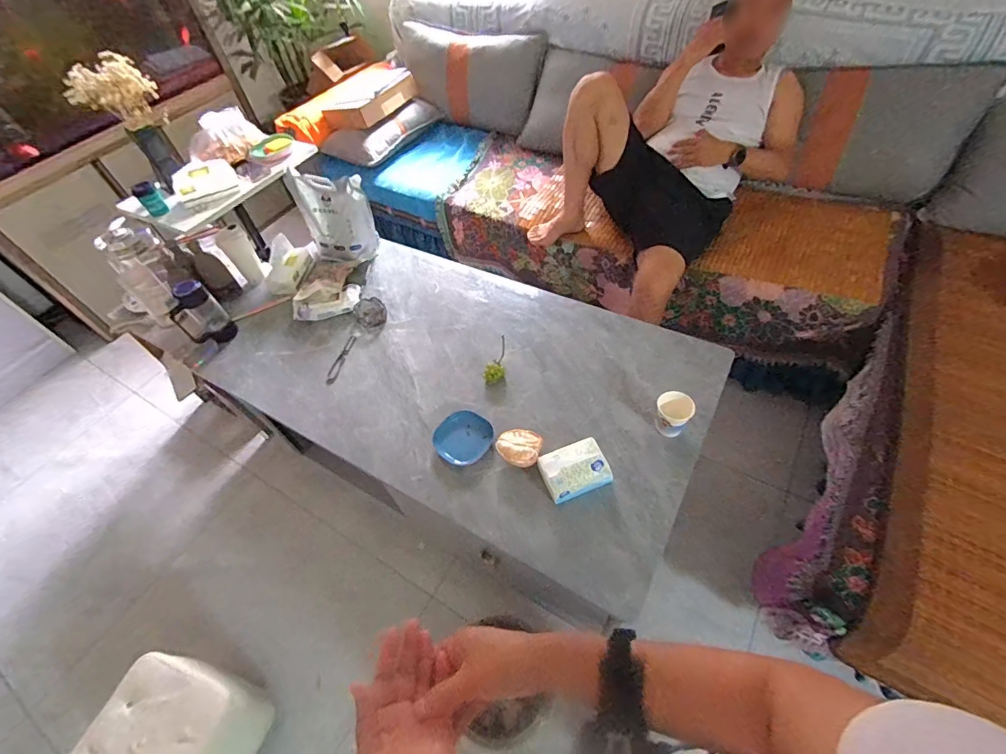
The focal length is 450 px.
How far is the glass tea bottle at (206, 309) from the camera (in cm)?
125.3
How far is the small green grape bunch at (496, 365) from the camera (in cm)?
114.5
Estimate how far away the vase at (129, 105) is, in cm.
121.8
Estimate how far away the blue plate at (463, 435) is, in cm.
103.6
